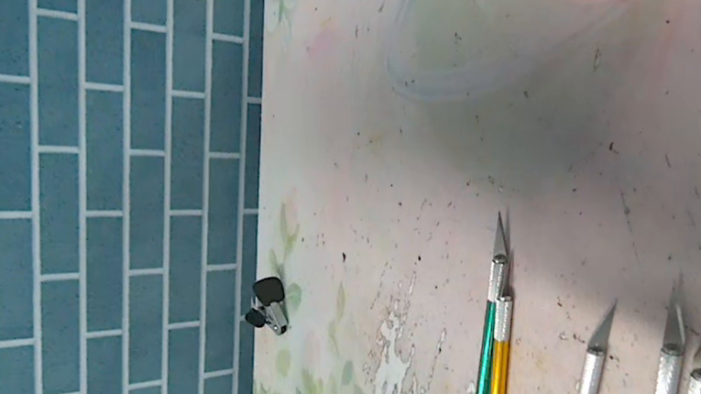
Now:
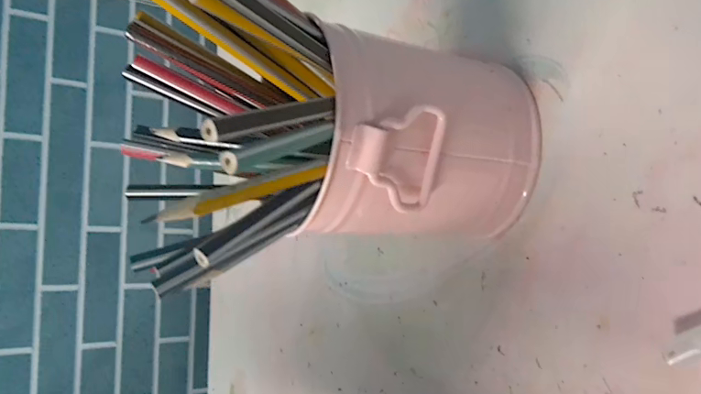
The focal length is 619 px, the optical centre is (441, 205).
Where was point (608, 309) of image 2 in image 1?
out of view
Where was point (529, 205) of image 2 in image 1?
out of view
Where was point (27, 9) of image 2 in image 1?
out of view
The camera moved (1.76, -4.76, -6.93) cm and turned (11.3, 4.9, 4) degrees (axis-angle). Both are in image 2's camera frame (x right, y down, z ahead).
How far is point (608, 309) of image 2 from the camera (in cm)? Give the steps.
Same point in image 1: out of view, so can't triangulate
Depth: about 27.9 cm
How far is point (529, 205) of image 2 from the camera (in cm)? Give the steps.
Same point in image 1: out of view, so can't triangulate
Depth: about 32.1 cm
